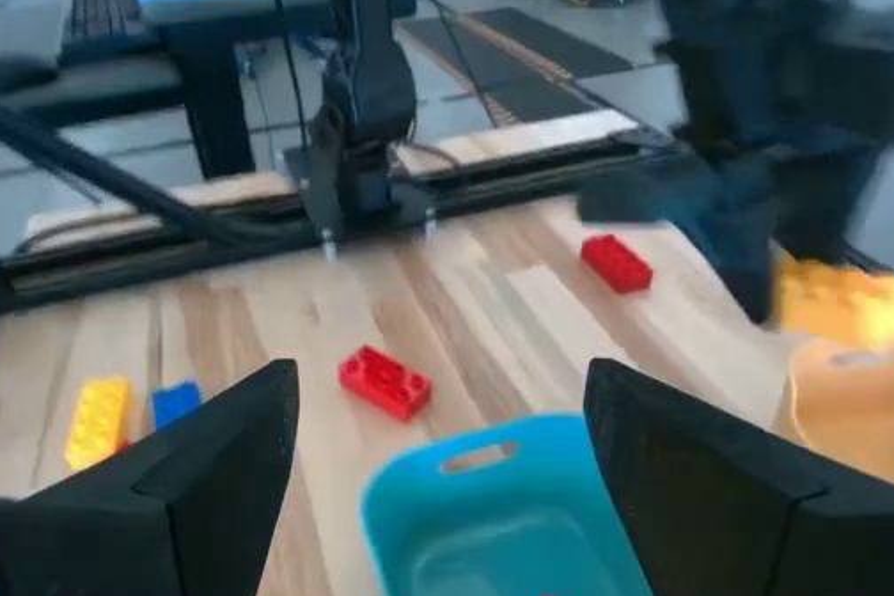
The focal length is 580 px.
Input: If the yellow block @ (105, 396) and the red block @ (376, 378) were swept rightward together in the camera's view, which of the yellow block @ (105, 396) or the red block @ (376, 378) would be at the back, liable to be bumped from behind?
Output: the yellow block
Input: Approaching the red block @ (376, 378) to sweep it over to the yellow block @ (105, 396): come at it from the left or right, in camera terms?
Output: right
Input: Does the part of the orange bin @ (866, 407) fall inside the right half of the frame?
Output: yes
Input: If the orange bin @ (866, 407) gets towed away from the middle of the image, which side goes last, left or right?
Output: left
